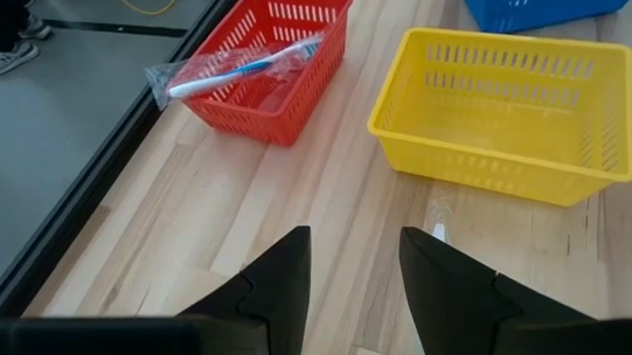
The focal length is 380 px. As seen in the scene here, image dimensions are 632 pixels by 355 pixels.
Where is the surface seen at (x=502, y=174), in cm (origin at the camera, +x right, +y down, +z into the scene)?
(11.9, -0.2, 23.7)

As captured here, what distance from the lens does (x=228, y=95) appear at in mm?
333

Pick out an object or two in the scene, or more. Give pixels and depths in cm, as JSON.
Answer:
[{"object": "wrapped toothbrush", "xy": [243, 67], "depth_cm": 32.3}]

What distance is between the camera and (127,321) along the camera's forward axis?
3.7 cm

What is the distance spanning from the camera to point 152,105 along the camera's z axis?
1.222ft

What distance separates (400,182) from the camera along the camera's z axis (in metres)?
0.287

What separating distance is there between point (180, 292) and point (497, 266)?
0.218 m

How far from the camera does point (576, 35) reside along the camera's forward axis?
13.23 inches

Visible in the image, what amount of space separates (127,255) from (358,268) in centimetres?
18.2

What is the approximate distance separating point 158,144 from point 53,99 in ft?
6.453

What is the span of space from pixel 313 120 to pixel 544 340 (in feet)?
0.997

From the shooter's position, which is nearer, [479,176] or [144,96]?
[479,176]

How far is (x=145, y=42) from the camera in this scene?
2.039 metres

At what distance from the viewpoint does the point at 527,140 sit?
11.15 inches

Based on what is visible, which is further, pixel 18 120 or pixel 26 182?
pixel 18 120

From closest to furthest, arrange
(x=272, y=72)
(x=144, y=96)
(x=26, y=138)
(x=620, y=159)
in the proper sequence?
(x=620, y=159) < (x=272, y=72) < (x=144, y=96) < (x=26, y=138)

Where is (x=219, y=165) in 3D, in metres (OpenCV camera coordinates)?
(-0.084, -0.011, 0.332)

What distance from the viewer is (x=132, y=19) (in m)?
2.205
